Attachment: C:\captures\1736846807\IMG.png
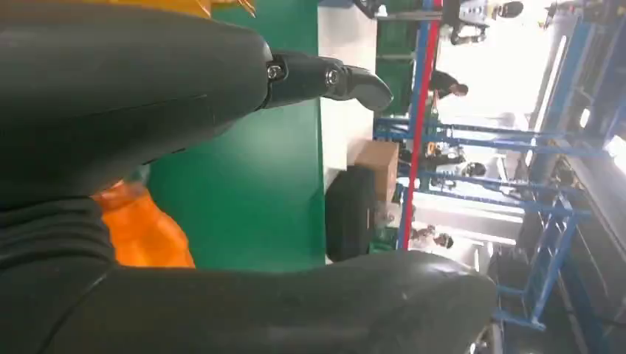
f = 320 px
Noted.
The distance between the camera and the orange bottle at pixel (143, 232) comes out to 260 millimetres.
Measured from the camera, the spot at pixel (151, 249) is 265 millimetres away.
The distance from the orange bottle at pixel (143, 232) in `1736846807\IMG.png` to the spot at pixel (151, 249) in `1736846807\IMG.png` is 16 millimetres.
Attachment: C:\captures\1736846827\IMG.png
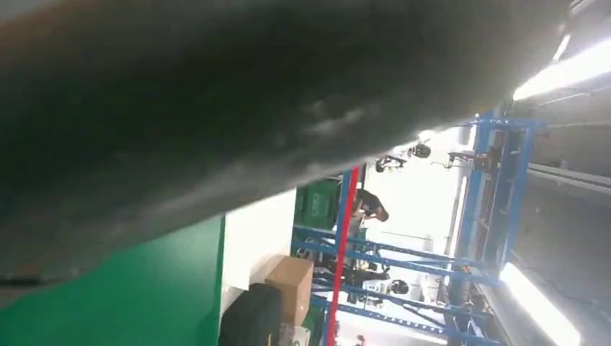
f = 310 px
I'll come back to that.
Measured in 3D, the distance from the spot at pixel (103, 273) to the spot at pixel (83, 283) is 28 millimetres.
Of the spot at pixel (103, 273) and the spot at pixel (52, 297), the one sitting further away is the spot at pixel (103, 273).
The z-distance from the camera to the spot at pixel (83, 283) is 387 millimetres.
